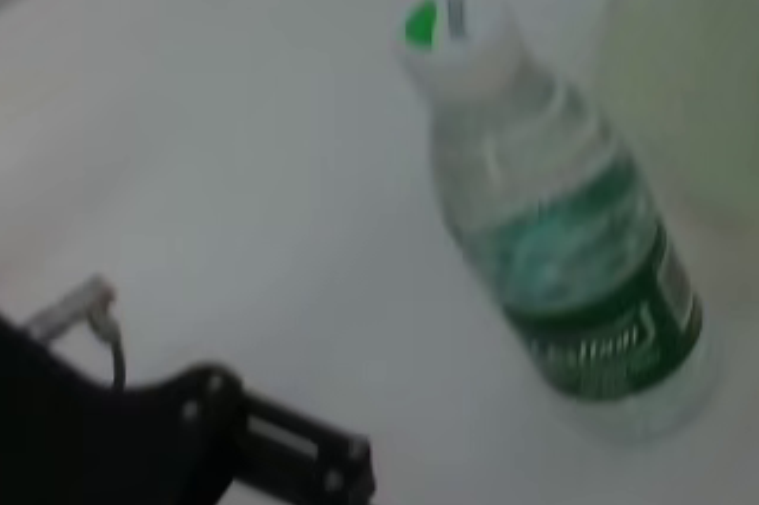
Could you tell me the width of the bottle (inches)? 2.3
